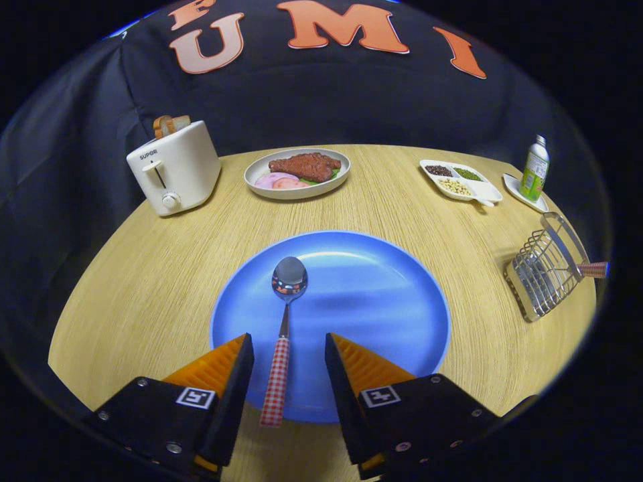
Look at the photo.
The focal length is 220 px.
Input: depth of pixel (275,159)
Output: Approximately 45.1 centimeters.
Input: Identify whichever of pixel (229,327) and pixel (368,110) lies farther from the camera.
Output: Pixel (368,110).
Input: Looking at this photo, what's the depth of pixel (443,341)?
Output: Approximately 13.9 centimeters.
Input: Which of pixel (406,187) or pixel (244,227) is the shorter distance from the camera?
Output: Pixel (244,227).
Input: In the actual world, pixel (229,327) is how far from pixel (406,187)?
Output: Approximately 37.1 centimeters.
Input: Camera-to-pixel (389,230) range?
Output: Approximately 28.5 centimeters.
